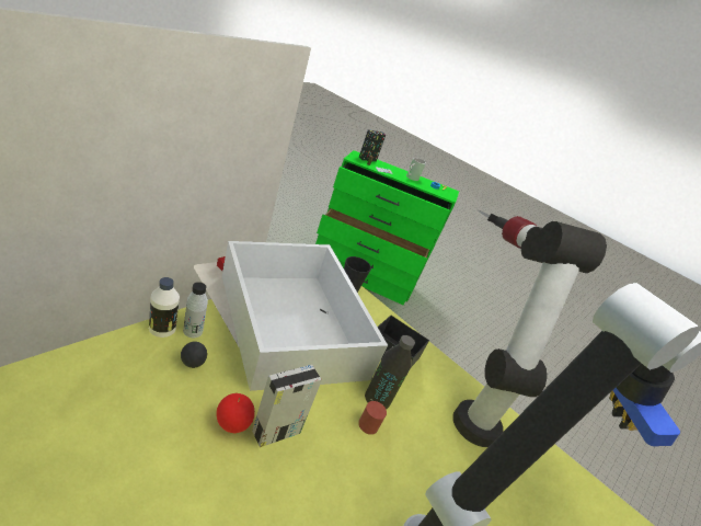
Q: What's the depth to the surface at 15,226?
A. 68.7 cm
B. 47.8 cm
C. 33.2 cm
D. 98.8 cm
A: D.
Q: What's the depth to the cup at 355,275?
A. 28.0 cm
B. 60.1 cm
C. 129.0 cm
A: C.
Q: What's the depth to the surface at 59,92?
A. 90.5 cm
B. 149.7 cm
A: A.
Q: What's the depth to the ball at 194,354?
A. 132.6 cm
B. 43.8 cm
C. 63.4 cm
D. 91.7 cm
A: D.
